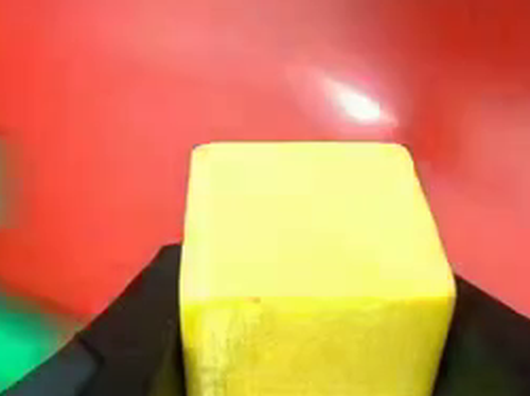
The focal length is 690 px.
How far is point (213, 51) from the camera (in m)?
0.19
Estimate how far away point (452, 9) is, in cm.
16.1
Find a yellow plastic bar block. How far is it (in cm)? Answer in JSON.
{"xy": [316, 289], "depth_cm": 7.5}
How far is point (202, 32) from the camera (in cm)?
18.8
